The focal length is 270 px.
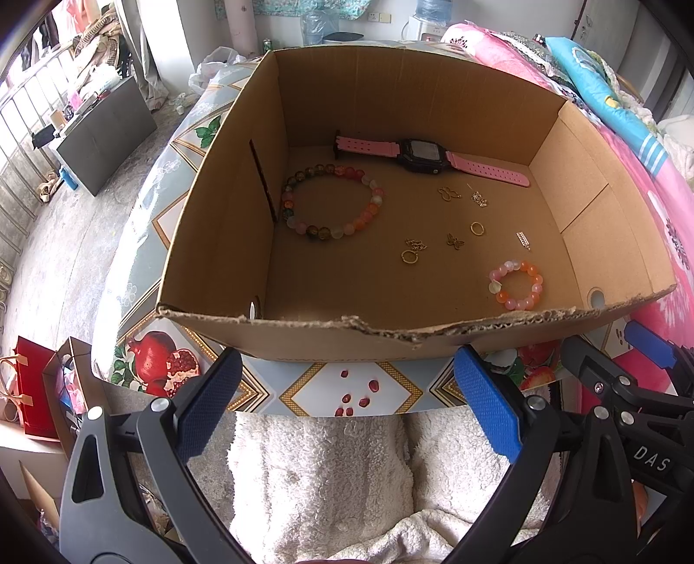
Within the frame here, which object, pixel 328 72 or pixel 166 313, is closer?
pixel 166 313

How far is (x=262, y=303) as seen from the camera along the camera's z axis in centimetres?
17.7

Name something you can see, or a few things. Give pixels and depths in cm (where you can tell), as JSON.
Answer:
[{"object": "small pink-orange bead bracelet", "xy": [516, 284]}, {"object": "gold ring", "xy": [477, 228]}, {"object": "cardboard box", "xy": [217, 208], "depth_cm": 10.4}, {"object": "large multicoloured bead bracelet", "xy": [332, 202]}, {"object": "pink-strapped watch", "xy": [423, 153], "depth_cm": 23.2}, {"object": "fruit-patterned cloth", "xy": [347, 391], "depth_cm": 16.2}]

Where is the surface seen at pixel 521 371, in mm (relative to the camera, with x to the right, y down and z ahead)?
(134, 74, 165)

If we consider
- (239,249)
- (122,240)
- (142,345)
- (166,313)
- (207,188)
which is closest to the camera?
(166,313)

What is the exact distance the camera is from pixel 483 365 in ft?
0.292

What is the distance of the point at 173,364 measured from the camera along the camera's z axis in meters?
0.161

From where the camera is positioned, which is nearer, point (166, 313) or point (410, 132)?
point (166, 313)

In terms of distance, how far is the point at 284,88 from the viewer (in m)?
0.189

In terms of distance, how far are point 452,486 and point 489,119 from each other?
361mm

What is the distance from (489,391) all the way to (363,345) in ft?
0.157

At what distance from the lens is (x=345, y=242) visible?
0.206m

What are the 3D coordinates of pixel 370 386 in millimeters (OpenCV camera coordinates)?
(14, 72, 163)

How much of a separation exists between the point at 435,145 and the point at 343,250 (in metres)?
0.151

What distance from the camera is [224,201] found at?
0.363ft

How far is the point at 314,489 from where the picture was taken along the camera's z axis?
14.5cm

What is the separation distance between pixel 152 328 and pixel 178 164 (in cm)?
19.5

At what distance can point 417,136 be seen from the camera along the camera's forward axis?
0.791ft
